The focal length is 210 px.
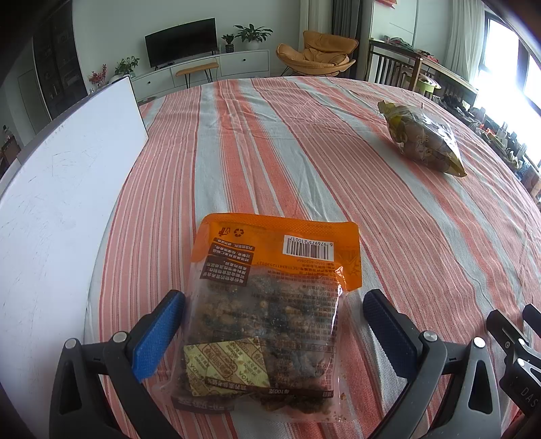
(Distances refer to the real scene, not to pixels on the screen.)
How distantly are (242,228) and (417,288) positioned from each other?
123mm

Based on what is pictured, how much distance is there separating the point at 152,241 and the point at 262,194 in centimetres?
9.1

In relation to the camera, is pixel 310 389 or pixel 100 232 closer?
pixel 310 389

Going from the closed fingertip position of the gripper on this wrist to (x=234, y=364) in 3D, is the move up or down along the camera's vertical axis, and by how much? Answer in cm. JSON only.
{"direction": "down", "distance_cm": 2.1}

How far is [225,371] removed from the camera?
7.2cm

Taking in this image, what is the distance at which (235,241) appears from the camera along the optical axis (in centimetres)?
11.9

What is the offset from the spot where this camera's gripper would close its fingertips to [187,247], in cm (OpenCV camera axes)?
(-5.7, -2.5, 0.2)

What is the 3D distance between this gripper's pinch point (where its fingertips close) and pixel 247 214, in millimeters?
49

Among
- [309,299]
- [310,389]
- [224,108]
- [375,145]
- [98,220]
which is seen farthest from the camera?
[224,108]

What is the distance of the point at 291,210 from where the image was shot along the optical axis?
14.9 cm

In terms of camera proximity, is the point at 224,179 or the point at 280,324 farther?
the point at 224,179

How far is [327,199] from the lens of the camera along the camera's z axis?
156 mm

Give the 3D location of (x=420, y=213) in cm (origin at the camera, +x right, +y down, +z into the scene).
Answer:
(12.8, -1.7, 14.8)

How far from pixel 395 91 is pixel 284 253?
606 millimetres

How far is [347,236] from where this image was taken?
0.416ft

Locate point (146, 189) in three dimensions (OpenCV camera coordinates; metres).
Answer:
(-0.120, -0.041, 0.168)

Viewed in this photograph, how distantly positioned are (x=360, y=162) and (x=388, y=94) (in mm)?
382

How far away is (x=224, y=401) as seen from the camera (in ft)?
0.21

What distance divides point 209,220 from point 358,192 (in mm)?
119

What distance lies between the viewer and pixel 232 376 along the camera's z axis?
7.1cm

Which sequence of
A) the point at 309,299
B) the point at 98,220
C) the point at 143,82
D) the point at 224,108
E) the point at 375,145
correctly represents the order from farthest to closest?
the point at 143,82, the point at 224,108, the point at 375,145, the point at 98,220, the point at 309,299

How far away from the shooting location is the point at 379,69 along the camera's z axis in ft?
4.77

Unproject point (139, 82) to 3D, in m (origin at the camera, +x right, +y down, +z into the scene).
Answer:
(-1.618, -1.813, 1.616)

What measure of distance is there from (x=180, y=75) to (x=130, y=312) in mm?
2547

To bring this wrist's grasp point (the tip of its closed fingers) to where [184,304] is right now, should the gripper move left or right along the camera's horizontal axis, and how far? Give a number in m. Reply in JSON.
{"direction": "left", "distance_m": 0.048}

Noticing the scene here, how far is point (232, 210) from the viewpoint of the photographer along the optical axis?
15.0 centimetres

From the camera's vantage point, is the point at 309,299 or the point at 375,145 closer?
the point at 309,299
